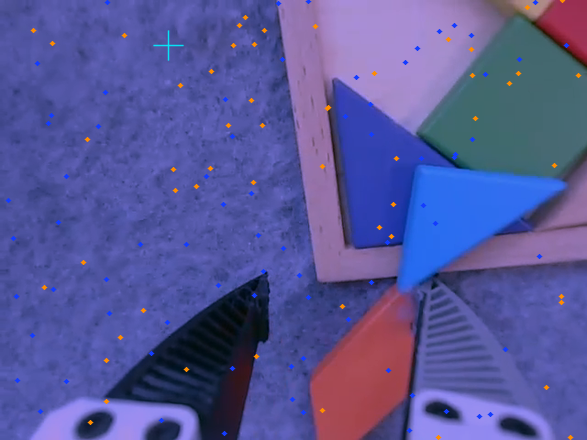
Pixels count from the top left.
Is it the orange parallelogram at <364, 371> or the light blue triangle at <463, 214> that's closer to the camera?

the light blue triangle

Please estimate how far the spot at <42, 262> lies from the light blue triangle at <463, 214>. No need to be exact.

0.14 metres

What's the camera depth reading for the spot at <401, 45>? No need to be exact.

0.11 metres

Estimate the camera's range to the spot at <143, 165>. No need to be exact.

0.13 metres

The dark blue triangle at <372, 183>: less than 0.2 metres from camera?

yep

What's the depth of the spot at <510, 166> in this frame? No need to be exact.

0.11 metres

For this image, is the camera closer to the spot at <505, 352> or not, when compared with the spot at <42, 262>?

yep

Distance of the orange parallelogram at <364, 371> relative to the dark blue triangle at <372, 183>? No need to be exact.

0.06 metres

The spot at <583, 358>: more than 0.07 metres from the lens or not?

yep

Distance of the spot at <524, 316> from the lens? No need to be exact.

0.13 metres

